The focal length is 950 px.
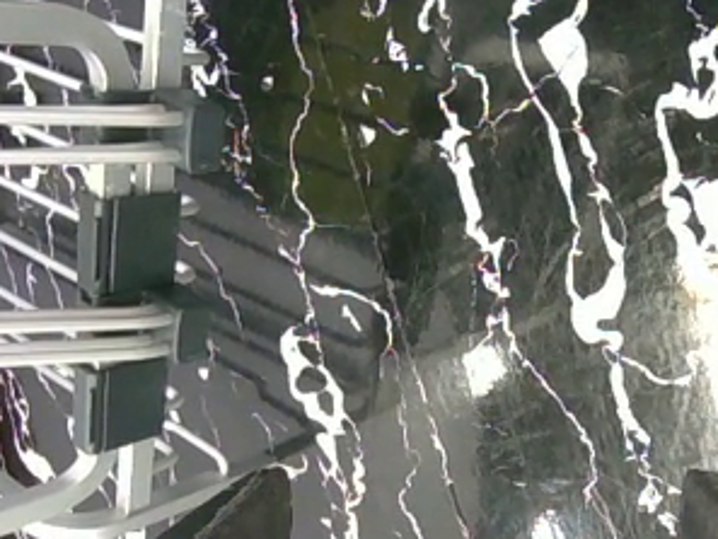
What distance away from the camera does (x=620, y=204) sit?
26.9 cm

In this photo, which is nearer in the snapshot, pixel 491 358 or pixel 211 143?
pixel 211 143

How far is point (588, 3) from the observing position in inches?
10.50

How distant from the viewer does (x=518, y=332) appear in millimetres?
298

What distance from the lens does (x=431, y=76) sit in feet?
1.004

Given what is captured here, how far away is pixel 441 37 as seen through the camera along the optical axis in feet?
0.990

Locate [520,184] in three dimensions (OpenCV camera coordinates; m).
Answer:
(0.050, -0.026, 0.290)

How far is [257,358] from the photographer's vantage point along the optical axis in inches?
15.08

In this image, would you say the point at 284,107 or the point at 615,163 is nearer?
the point at 615,163

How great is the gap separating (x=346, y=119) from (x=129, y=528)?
0.159 meters

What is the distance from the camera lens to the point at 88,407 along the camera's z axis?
304 millimetres

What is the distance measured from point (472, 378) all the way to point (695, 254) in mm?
90

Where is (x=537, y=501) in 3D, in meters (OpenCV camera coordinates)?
(0.059, 0.076, 0.303)

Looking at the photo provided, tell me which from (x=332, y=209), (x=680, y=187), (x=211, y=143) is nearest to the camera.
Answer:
(x=680, y=187)

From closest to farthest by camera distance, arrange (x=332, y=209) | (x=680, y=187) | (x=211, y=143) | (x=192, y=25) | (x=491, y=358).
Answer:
1. (x=680, y=187)
2. (x=211, y=143)
3. (x=491, y=358)
4. (x=332, y=209)
5. (x=192, y=25)

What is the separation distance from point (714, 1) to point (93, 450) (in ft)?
0.744

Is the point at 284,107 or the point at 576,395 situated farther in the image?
the point at 284,107

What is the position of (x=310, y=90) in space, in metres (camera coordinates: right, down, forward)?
(-0.015, -0.061, 0.341)

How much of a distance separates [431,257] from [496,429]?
6.1 centimetres

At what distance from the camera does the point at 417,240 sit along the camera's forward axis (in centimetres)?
32.0

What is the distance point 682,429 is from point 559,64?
11.2 centimetres

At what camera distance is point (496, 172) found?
29.5 cm

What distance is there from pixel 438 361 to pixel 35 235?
0.777ft
